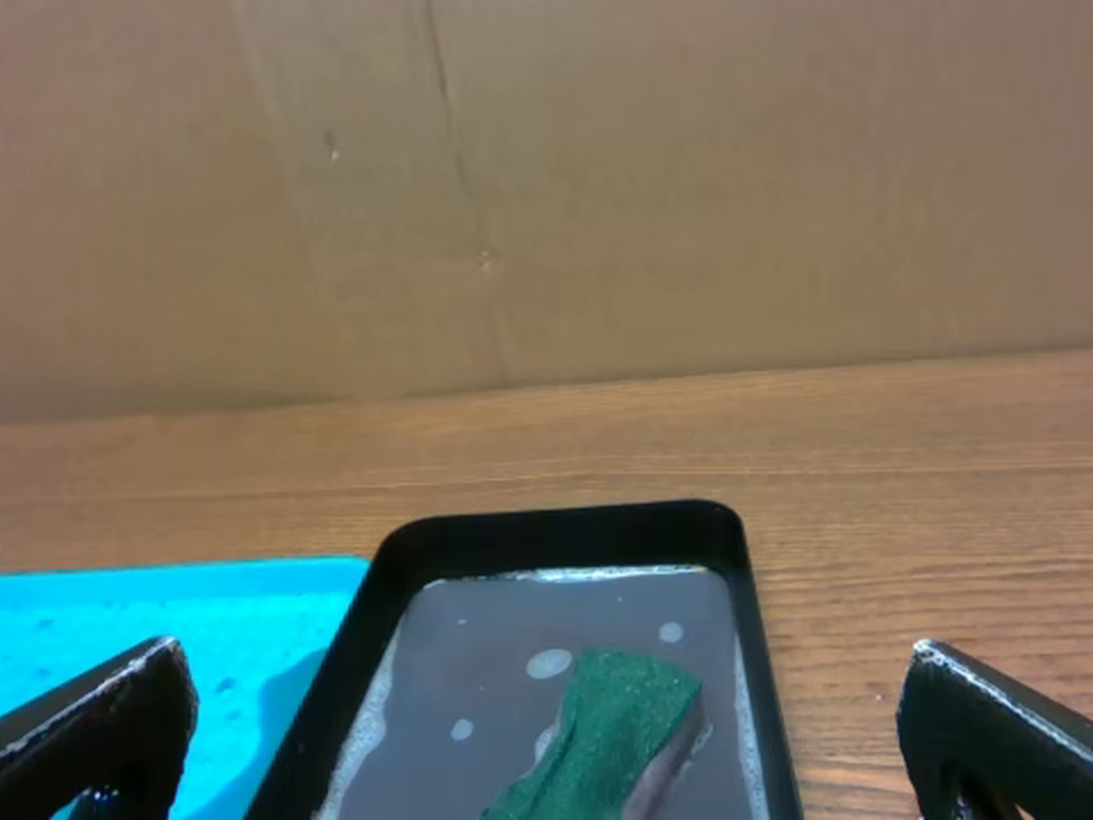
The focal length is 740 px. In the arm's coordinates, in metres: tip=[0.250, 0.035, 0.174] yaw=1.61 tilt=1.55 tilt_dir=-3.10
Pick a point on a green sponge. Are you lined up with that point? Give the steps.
Green sponge: pixel (602, 775)
Where the gripper would land if lowered straight down: below the image
Gap right in the image ≈ -0.005 m
Gap up in the image ≈ 0.120 m
Image right, in the arm's axes = (cos(yaw), sin(yaw)) = (cos(1.61), sin(1.61)) = (-0.039, 0.999)
Image up, in the arm's axes = (-sin(yaw), cos(yaw)) = (-0.999, -0.039)
Move = gap right · image right + gap up · image up = -0.005 · (-0.039, 0.999) + 0.120 · (-0.999, -0.039) = (-0.120, -0.010) m
Goal = tip + move = (0.250, 0.035) + (-0.120, -0.010) = (0.130, 0.025) m
Distance to move = √((-0.120)² + (-0.010)²) = 0.120 m
Lined up (within 0.02 m)? 0.120 ≥ 0.02, so no
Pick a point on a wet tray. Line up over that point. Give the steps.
Wet tray: pixel (511, 591)
Where the gripper would land if lowered straight down: below the image
Gap right in the image ≈ -0.047 m
Gap up in the image ≈ 0.245 m
Image right, in the arm's axes = (cos(yaw), sin(yaw)) = (cos(1.61), sin(1.61)) = (-0.039, 0.999)
Image up, in the arm's axes = (-sin(yaw), cos(yaw)) = (-0.999, -0.039)
Move = gap right · image right + gap up · image up = -0.047 · (-0.039, 0.999) + 0.245 · (-0.999, -0.039) = (-0.243, -0.057) m
Goal = tip + move = (0.250, 0.035) + (-0.243, -0.057) = (0.007, -0.022) m
Distance to move = √((-0.243)² + (-0.057)²) = 0.250 m
Already lined up (within 0.02 m)? 0.250 ≥ 0.02, so no
